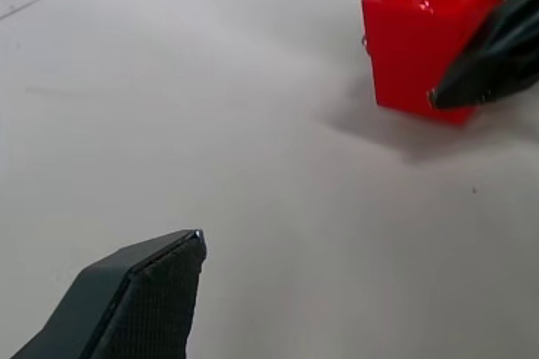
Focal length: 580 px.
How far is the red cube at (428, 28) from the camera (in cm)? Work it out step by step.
Actual size ~ 3.1 cm
Edges: (363, 11), (470, 39)
Apparent size = sqrt((470 - 363)**2 + (39 - 11)**2) = 111 px
Distance from the camera = focal length * actual size / apparent size = 580 * 3.1 / 111 = 16.2 cm
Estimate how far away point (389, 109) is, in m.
0.20
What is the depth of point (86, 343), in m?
0.06
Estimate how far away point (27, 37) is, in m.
0.26
